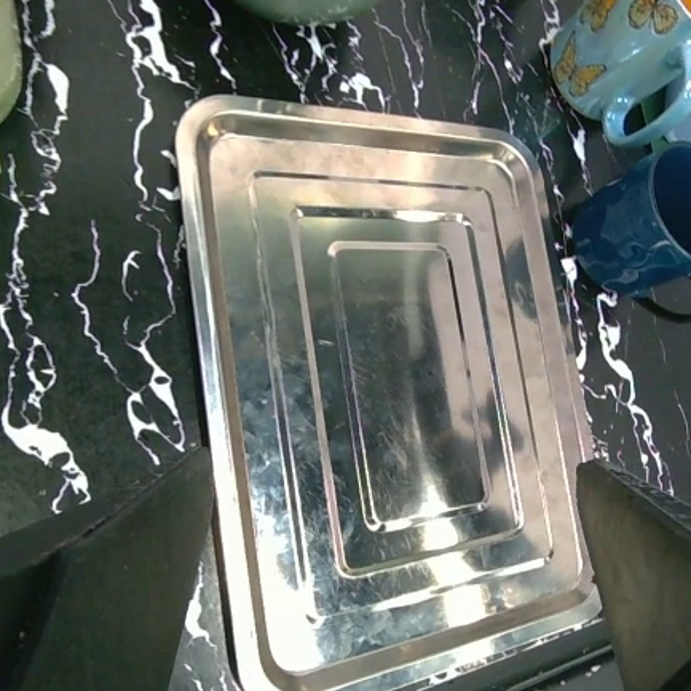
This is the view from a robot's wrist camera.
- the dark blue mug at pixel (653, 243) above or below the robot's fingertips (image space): above
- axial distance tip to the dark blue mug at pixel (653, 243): 25.9cm
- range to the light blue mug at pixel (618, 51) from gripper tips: 42.0cm
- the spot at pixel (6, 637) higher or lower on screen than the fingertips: lower
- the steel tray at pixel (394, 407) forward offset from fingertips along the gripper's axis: 15.8cm
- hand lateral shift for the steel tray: 0.6cm left
